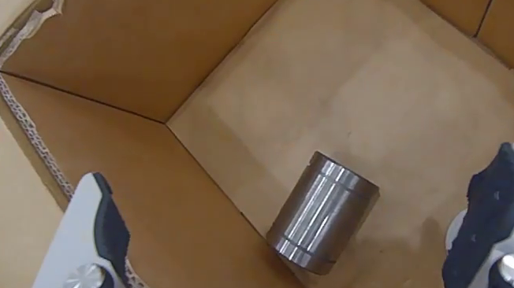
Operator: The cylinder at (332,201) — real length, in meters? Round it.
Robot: ~0.07 m
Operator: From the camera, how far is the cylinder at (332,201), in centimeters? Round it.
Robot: ~22 cm
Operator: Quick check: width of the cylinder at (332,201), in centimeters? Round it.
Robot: ~5 cm
